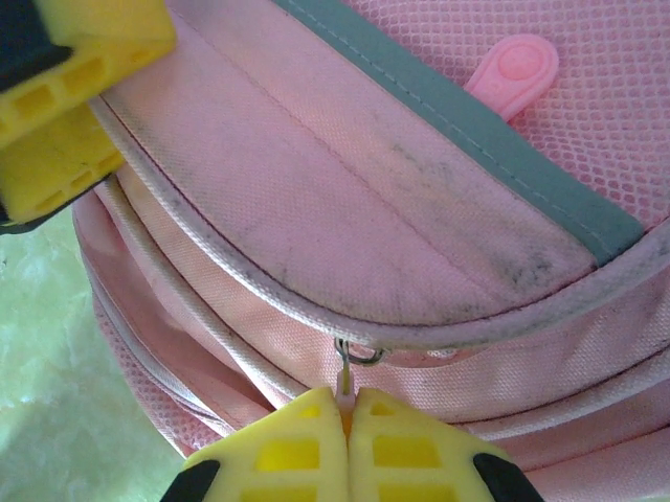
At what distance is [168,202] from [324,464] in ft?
0.24

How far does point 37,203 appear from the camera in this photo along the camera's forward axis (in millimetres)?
121

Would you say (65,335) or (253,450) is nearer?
(253,450)

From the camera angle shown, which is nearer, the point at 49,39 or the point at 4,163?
the point at 49,39

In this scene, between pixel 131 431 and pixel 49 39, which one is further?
pixel 131 431

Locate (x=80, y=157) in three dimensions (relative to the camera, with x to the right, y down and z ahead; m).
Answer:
(-0.077, -0.028, 0.121)

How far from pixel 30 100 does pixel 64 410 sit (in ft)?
0.92

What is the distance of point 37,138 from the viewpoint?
0.368 feet

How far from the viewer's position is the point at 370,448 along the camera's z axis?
0.217 feet

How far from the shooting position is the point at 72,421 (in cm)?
27.7

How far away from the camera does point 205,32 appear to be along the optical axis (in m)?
0.11

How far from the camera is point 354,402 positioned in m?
0.08

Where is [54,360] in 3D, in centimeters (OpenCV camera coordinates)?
(-20.4, 7.8, 29.1)

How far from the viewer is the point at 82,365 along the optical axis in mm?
280

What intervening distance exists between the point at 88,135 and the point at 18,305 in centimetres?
27.3

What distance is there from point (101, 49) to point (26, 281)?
0.31m

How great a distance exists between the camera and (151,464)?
248 millimetres

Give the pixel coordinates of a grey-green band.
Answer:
[471, 115]
